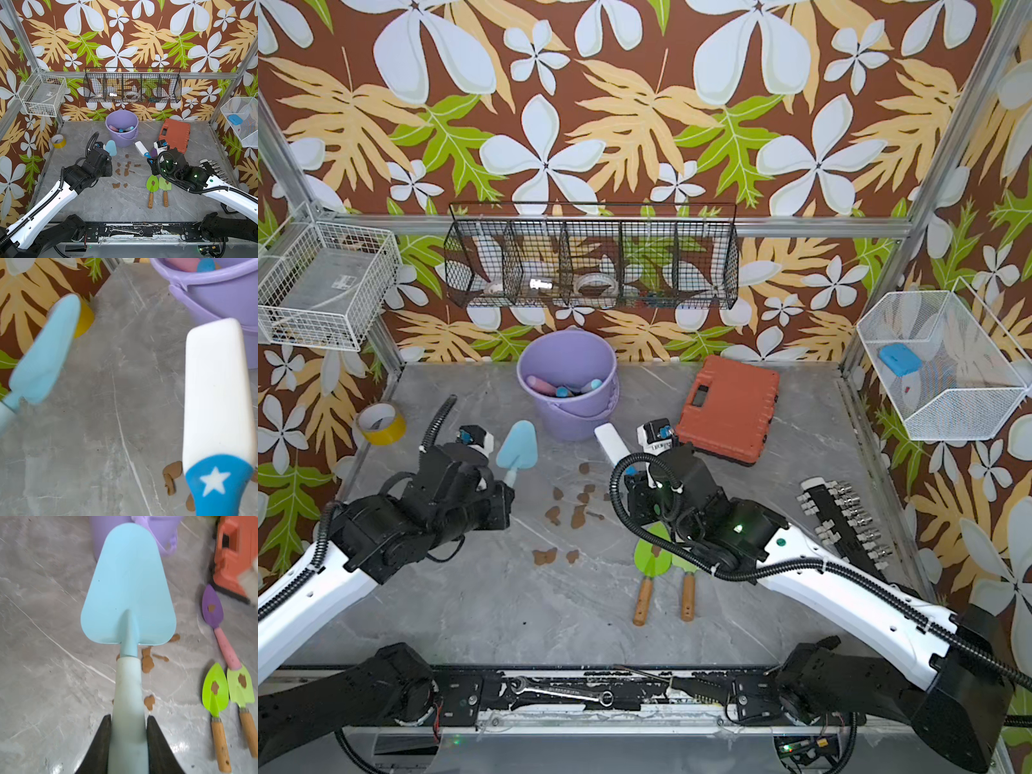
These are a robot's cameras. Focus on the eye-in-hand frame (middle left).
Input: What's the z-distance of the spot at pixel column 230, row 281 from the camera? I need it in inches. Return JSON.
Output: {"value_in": 10.0}
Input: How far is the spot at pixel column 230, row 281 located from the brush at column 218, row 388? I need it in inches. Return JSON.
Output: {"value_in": 7.0}
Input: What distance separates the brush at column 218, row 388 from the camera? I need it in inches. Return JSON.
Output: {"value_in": 4.8}
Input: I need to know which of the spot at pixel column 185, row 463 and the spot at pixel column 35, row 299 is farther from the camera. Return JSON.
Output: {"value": "spot at pixel column 35, row 299"}
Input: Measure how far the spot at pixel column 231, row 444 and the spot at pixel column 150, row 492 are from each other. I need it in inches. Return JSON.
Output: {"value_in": 11.2}
